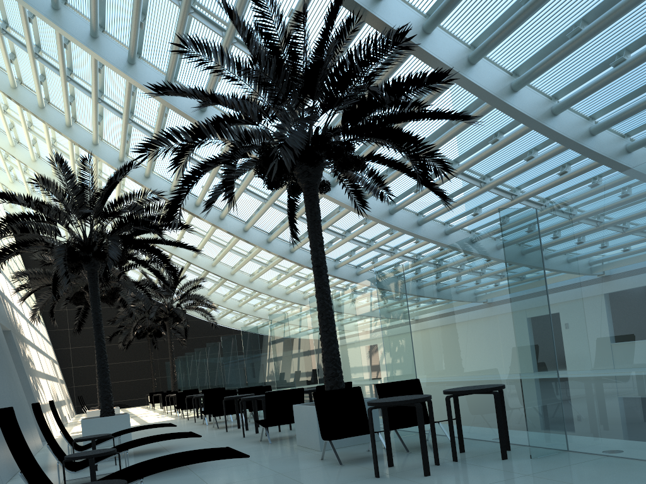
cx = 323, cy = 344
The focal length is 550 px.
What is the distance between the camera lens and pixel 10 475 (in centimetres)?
867

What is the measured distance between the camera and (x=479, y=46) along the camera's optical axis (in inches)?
360

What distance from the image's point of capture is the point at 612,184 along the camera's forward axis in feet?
16.8

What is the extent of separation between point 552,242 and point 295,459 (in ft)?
13.7

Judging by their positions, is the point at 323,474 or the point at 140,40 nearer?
the point at 323,474

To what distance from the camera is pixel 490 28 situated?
9.12m

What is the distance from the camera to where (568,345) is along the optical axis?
5.75 m

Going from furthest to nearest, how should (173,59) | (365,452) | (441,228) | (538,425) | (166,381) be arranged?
(166,381) → (441,228) → (173,59) → (365,452) → (538,425)

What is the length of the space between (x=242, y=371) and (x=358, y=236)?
19.9 feet

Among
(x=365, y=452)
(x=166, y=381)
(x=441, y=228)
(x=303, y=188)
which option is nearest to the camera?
(x=365, y=452)

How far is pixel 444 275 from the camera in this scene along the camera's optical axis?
7632mm

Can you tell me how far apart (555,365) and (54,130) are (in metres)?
20.6

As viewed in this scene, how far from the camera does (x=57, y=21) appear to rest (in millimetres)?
12718

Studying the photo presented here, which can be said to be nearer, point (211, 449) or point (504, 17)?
point (211, 449)

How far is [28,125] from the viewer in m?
20.7

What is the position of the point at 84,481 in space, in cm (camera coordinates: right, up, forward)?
(-326, -189, 754)

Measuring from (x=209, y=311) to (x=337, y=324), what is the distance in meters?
26.3

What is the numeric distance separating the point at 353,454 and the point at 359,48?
6032mm

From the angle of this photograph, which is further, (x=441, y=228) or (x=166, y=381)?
(x=166, y=381)

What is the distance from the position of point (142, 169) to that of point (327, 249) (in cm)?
700

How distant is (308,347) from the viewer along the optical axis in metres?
12.7

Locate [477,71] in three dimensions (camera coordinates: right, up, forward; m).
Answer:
(2.67, 4.71, 9.49)

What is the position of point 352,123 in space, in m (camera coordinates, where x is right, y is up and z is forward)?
(0.45, 3.29, 8.17)
